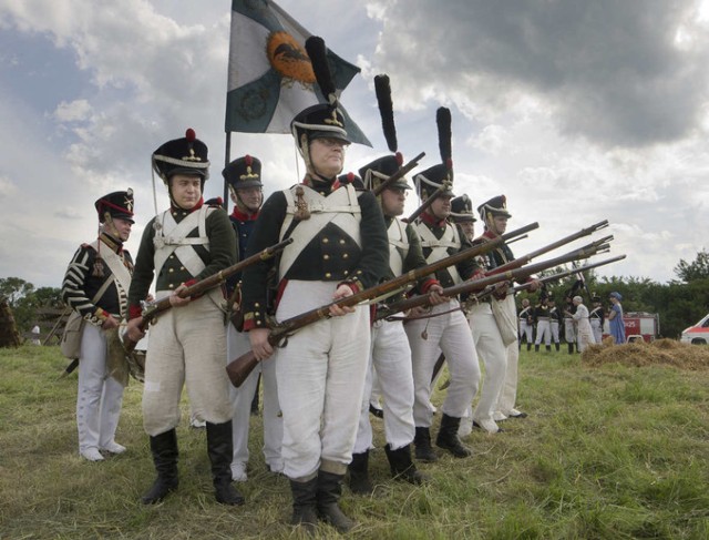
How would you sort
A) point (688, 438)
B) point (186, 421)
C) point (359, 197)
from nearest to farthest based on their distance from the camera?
point (359, 197)
point (688, 438)
point (186, 421)

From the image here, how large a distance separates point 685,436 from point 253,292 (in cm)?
478

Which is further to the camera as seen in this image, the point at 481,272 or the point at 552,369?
the point at 552,369

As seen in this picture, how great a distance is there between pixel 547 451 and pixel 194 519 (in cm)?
330

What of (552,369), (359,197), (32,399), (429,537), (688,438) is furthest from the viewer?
(552,369)

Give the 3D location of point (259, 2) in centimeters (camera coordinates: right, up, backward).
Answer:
(-129, 365, -759)

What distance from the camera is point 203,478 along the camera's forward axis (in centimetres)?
485

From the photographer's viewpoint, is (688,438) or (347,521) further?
(688,438)

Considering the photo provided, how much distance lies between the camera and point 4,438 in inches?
259

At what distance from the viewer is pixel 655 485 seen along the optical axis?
160 inches

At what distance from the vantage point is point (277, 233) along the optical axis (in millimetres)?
3969

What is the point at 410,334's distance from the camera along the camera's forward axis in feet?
18.8

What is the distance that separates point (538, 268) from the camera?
4.58 m

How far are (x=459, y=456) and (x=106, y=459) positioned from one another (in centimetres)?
360

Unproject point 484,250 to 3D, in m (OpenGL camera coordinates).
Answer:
(1.00, 0.15, -4.25)

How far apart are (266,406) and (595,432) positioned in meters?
3.51

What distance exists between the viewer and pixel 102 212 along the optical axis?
21.0 feet

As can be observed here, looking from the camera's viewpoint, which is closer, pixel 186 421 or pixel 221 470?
pixel 221 470

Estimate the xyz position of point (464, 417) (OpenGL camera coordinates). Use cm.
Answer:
(129, -173, -653)

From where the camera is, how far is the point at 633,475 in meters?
4.34

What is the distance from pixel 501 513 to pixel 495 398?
3.18 metres

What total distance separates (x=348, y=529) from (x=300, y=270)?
1.73m

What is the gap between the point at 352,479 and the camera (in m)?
4.59
